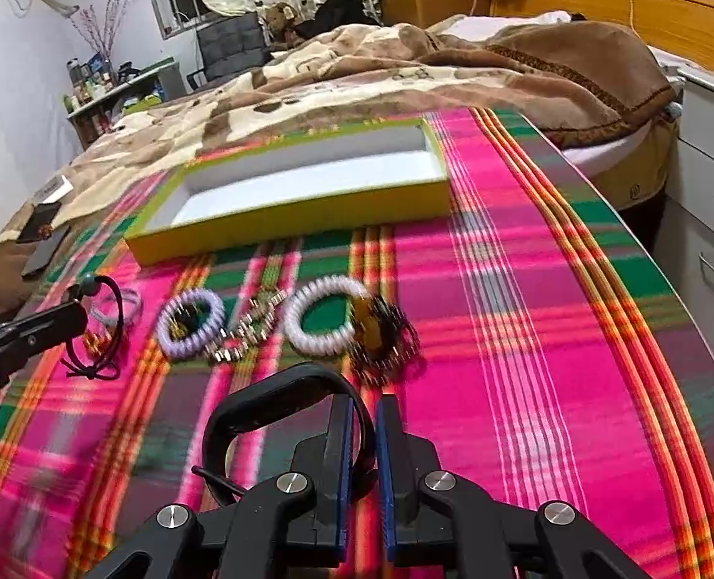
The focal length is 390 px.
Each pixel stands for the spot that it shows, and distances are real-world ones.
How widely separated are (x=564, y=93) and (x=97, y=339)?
2.828ft

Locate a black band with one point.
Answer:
(270, 402)

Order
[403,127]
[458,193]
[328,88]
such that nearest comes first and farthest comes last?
1. [458,193]
2. [403,127]
3. [328,88]

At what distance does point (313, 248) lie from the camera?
0.279m

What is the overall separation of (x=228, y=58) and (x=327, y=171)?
2415 mm

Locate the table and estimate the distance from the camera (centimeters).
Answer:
[550,390], 16.0 centimeters

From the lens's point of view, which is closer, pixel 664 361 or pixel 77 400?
pixel 664 361

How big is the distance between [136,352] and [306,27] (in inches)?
98.41

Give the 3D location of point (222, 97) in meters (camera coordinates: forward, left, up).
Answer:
(1.143, 0.459, 0.662)

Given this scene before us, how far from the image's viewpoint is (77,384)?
0.219 m

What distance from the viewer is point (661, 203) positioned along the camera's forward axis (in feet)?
2.221

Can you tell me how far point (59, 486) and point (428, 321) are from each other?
9.70 inches

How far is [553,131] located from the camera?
589 mm

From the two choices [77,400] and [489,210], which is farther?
[489,210]

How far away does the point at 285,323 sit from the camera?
0.713 feet

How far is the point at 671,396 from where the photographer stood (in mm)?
137

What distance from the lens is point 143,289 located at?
0.288m

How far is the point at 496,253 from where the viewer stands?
23.9cm

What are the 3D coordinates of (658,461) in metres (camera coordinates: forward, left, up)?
(0.117, -0.133, -0.073)
